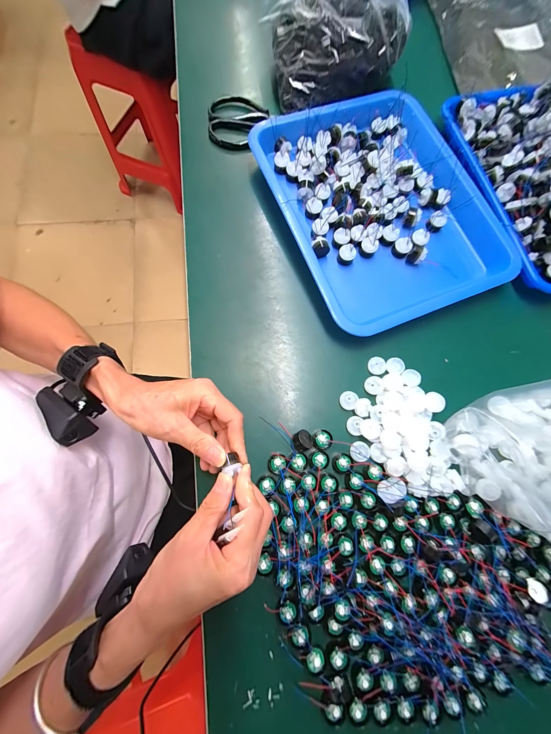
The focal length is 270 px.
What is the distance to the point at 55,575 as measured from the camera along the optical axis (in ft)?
0.743

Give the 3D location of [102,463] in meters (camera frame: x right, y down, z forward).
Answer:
(-0.195, 0.108, 0.299)

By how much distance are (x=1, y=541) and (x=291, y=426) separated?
0.813 ft

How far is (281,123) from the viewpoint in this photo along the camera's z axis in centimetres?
36.7

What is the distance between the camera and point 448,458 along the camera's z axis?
0.283 m

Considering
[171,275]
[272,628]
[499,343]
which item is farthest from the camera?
[171,275]

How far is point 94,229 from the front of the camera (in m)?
1.188

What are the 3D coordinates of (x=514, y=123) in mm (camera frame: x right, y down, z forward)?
(324, -331, 360)

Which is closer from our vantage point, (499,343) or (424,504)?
(424,504)

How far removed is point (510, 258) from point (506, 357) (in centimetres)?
12.4

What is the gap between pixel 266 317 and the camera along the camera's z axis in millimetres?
330

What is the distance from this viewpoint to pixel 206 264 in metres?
0.348

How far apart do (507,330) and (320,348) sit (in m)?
0.251

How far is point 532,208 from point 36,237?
1695mm

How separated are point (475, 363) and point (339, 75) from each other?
443 mm

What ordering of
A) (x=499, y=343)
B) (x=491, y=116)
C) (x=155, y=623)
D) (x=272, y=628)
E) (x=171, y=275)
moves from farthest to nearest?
(x=171, y=275), (x=491, y=116), (x=499, y=343), (x=272, y=628), (x=155, y=623)

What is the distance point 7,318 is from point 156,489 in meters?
0.280

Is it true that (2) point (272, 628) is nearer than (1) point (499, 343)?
Yes

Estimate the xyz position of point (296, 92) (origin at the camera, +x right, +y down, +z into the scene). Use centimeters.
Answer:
(3.1, -40.7, 39.3)

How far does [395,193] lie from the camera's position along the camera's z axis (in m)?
0.369

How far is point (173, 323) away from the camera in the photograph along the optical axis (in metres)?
1.129

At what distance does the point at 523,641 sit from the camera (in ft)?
0.801
